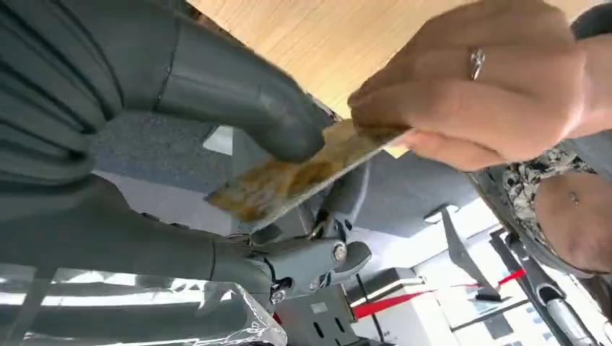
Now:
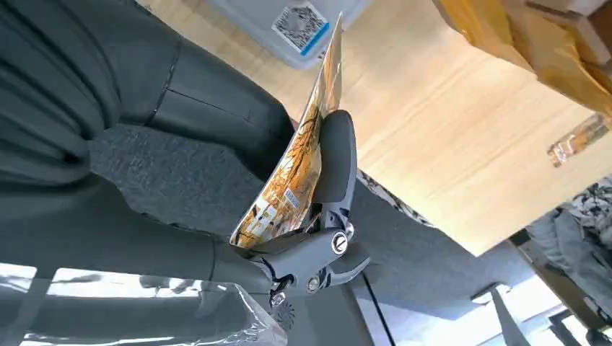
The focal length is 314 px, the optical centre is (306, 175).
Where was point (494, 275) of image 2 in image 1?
[445, 197]
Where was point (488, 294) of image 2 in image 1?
[439, 214]
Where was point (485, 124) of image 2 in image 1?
[382, 24]
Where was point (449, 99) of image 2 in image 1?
out of view
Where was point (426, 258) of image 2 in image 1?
[383, 181]
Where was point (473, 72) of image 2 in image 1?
out of view
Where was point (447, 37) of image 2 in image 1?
out of view
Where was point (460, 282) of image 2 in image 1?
[415, 203]
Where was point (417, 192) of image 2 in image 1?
[329, 90]
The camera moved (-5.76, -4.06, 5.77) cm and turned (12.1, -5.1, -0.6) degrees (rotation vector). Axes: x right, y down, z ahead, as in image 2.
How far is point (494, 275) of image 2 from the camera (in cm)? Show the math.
Match in image 1: (445, 197)
Lens distortion: small
Without the rotation = (445, 197) rotated by (-12.1, 5.1, 0.6) degrees = (486, 270)
Shift in x = 486 - 494 = -8 px, too small to triangulate
Estimated depth ≈ 303.8 cm
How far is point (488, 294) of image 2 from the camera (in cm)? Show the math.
Match in image 1: (439, 214)
Lens distortion: small
Without the rotation = (439, 214) rotated by (-12.1, 5.1, 0.6) degrees = (481, 289)
Shift in x = 481 - 488 = -7 px, too small to triangulate
Estimated depth ≈ 334.6 cm
